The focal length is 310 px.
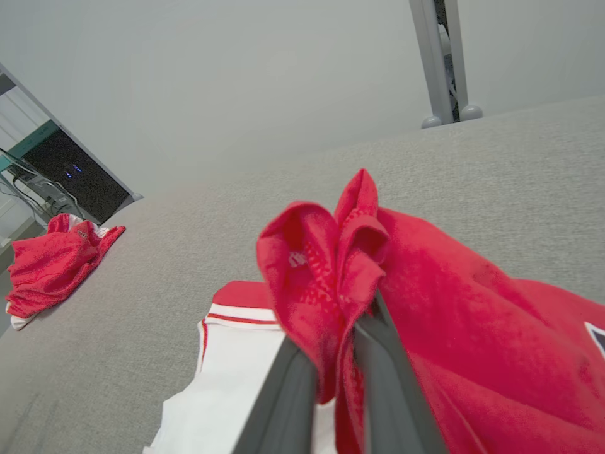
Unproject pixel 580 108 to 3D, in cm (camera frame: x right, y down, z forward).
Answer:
(25.1, -10.9, 25.9)

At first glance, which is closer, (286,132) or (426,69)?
(426,69)

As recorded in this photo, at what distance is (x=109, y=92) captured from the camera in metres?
0.813

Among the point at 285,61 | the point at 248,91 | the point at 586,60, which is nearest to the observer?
the point at 586,60

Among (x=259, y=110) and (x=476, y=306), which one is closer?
(x=476, y=306)

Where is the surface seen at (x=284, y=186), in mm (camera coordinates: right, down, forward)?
(-21, -47, 375)

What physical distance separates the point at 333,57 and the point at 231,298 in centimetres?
50.0

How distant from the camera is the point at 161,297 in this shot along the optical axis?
317 millimetres

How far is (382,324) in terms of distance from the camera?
0.246 ft

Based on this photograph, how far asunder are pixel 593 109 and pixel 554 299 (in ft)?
0.728

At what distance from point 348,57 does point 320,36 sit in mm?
59

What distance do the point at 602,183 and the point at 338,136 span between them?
1.783 ft

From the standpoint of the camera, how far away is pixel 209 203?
440mm

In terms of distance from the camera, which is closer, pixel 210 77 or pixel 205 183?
pixel 205 183

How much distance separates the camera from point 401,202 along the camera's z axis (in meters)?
0.254

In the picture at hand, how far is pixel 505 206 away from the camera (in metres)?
0.204

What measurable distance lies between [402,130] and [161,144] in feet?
2.063

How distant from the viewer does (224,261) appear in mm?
309

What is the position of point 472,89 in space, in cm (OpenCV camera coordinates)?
(30.2, -24.5, 53.7)

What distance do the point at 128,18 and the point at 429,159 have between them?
682 mm

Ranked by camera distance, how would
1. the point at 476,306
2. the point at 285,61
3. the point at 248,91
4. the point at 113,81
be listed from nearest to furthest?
the point at 476,306 → the point at 285,61 → the point at 248,91 → the point at 113,81

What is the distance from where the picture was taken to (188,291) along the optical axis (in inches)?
11.83

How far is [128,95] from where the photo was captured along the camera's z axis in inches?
31.59
